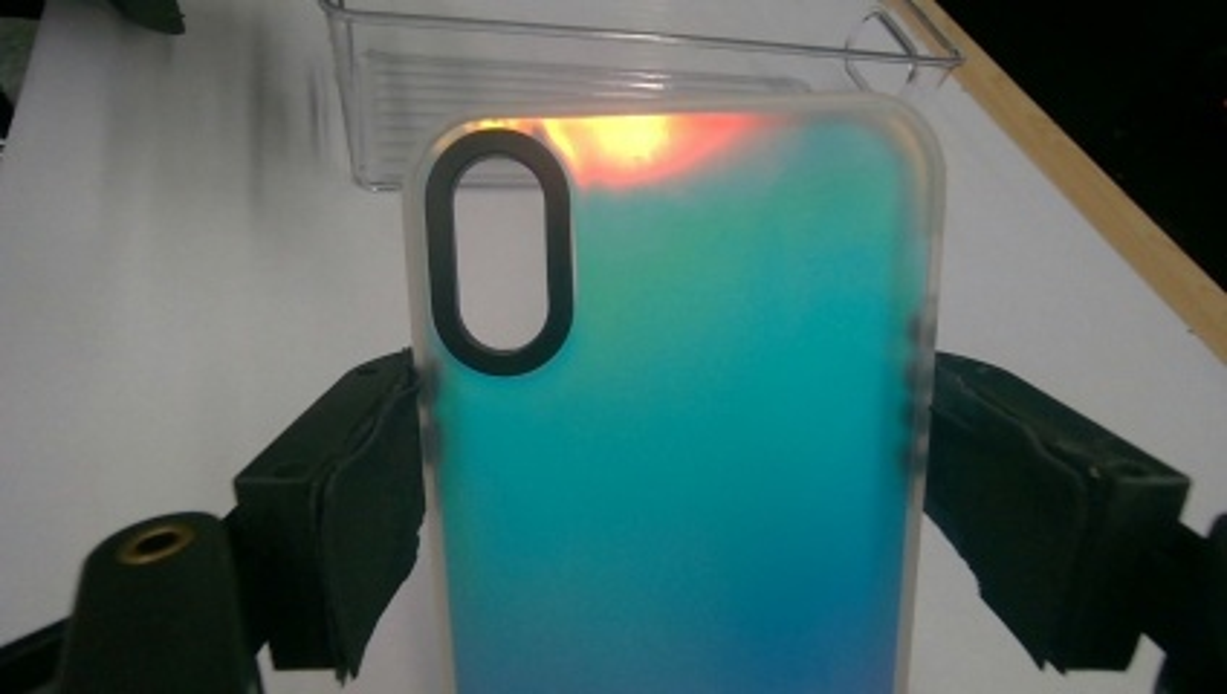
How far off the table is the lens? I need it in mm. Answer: The camera is at 187 millimetres.
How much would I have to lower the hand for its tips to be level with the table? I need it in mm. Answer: The tips are 95 millimetres up.
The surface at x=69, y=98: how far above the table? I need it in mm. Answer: It's 0 millimetres up.
